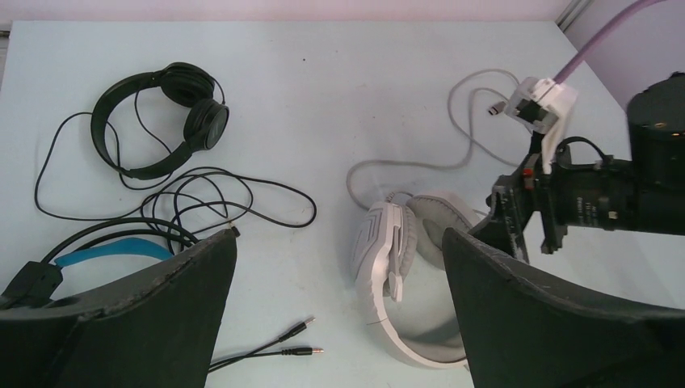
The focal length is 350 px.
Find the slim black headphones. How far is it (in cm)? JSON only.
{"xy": [184, 81], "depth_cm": 46.5}
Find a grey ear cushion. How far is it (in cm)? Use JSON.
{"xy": [441, 213], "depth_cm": 41.4}
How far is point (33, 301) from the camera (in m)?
0.315
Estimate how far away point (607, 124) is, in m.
0.709
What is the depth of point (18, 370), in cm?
5.2
